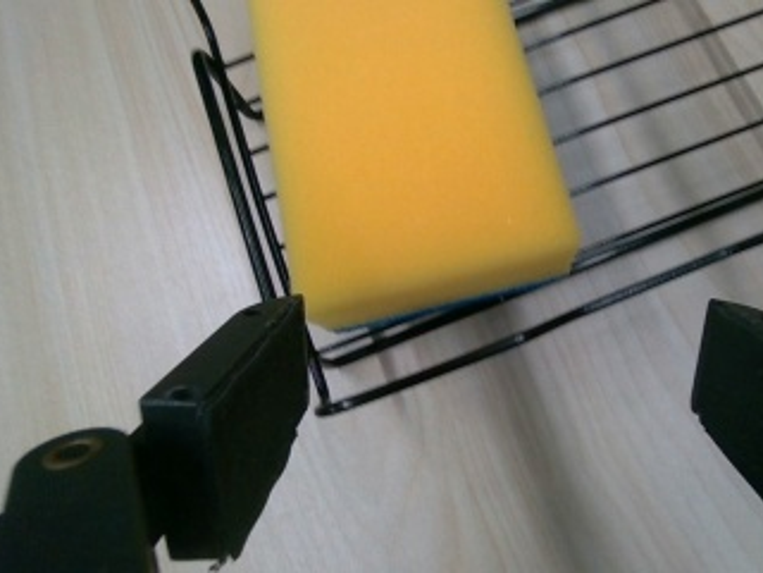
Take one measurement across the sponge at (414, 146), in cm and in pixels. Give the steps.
True span ≈ 7.0 cm
Endpoints: (275, 169), (545, 126)
Span in pixels = √((545 - 275)² + (169 - 126)²) = 273 px
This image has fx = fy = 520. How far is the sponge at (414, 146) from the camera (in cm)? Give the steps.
Depth = focal length × true span / span in pixels = 520 × 7.0 / 273 = 13.3 cm
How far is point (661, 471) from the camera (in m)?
0.17
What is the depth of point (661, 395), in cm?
17.7
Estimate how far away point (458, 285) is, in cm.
12.8
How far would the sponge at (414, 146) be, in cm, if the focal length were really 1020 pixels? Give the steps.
Depth = focal length × true span / span in pixels = 1020 × 7.0 / 273 = 26.2 cm
